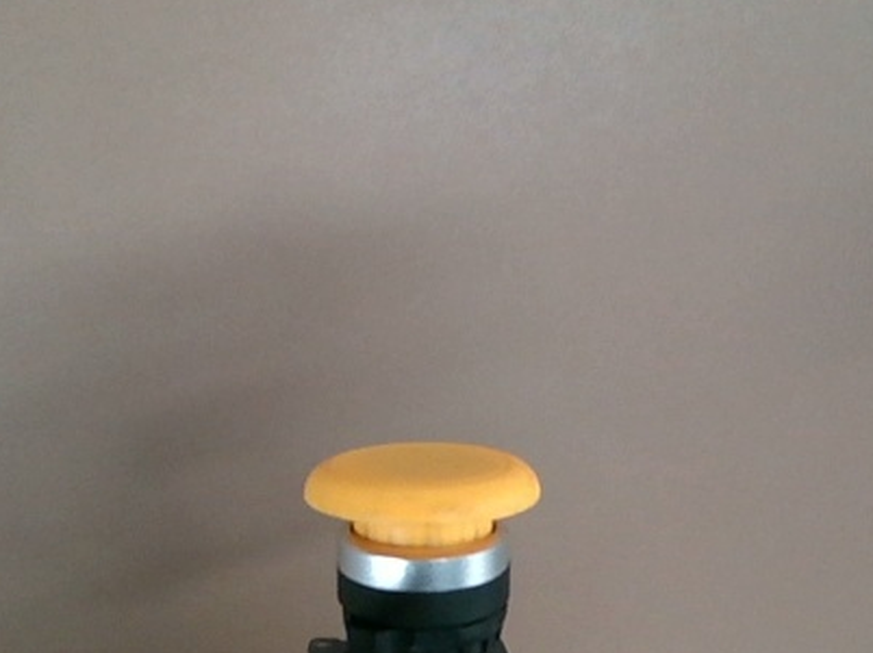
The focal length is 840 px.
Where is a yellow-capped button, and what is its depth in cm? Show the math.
Position in the image: (405, 495)
Edge pixels: (305, 495), (537, 495)
Size in pixels = 537 - 305 = 232 px
Physical size ≈ 3.6 cm
Depth = focal length × physical size / size in pixels = 840 × 3.6 / 232 = 13.0 cm
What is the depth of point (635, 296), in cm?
40.4
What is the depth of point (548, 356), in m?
0.407
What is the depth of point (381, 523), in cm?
12.4
